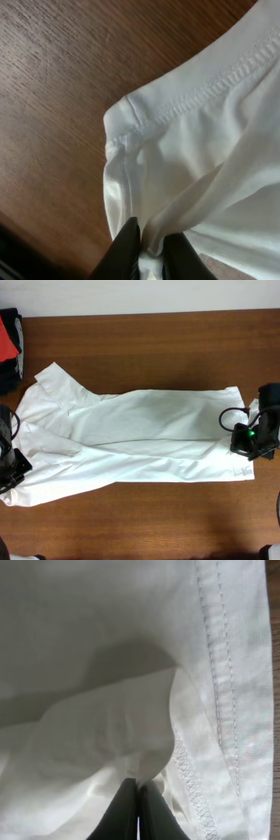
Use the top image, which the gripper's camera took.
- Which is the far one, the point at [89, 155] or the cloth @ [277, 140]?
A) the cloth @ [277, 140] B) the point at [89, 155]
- B)
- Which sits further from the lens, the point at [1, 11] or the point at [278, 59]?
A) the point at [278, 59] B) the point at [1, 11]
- B)
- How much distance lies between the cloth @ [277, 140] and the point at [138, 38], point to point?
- 3 inches
